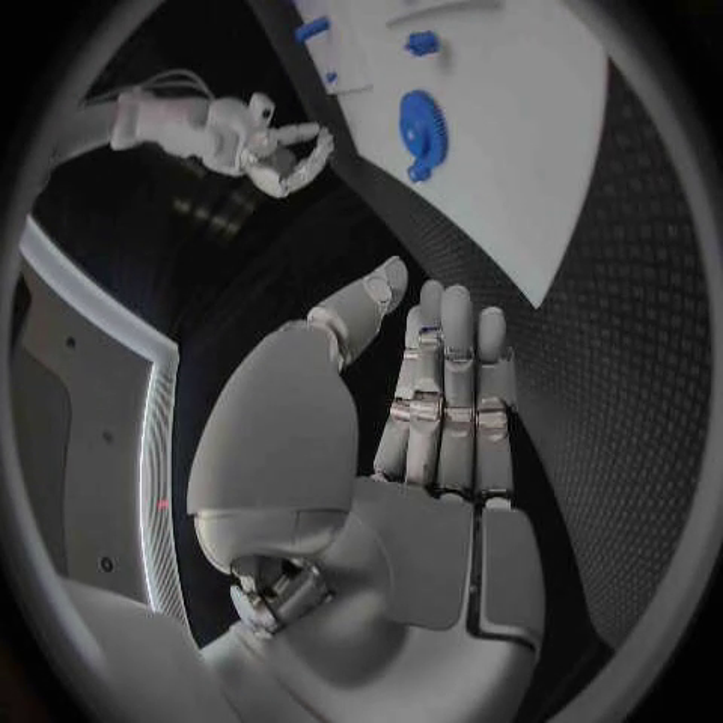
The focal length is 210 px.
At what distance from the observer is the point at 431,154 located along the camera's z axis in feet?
0.459

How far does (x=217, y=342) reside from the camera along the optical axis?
3.480 feet

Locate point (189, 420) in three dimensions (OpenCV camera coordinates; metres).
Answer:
(-1.078, 0.293, 0.954)

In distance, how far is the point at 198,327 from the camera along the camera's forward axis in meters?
1.205

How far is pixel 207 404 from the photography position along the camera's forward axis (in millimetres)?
935

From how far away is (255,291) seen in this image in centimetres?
106.5

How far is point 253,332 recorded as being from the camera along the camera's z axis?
964 mm

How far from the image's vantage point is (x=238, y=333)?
3.308 feet

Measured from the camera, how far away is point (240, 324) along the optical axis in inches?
40.41

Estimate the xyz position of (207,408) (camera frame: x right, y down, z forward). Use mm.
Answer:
(-879, 212, 925)

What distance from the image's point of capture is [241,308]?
106.9cm

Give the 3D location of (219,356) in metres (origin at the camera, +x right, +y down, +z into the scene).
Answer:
(-0.850, -0.025, 1.014)
